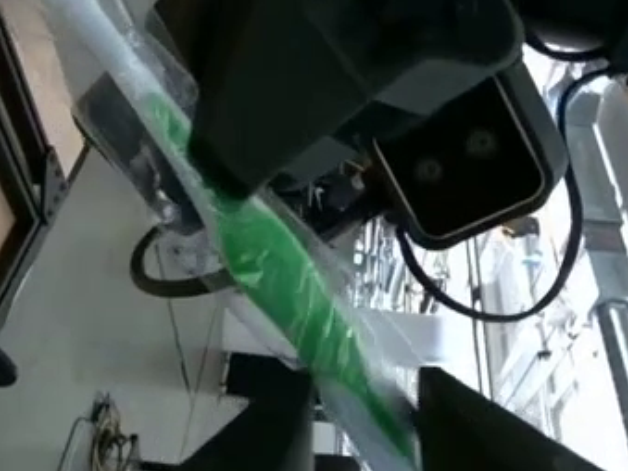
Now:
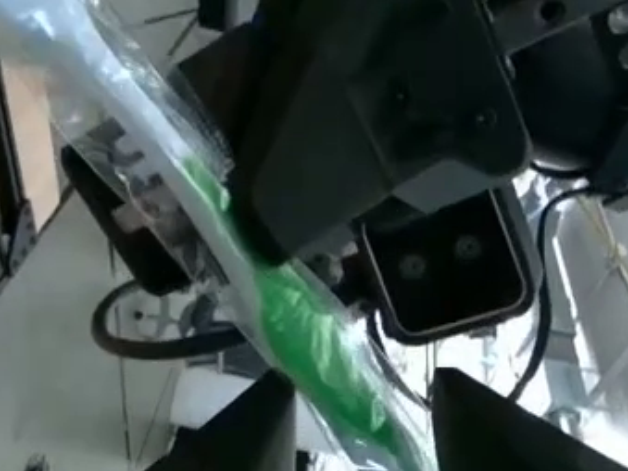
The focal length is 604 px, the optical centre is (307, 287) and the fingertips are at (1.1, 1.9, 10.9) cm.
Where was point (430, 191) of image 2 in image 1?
[418, 93]
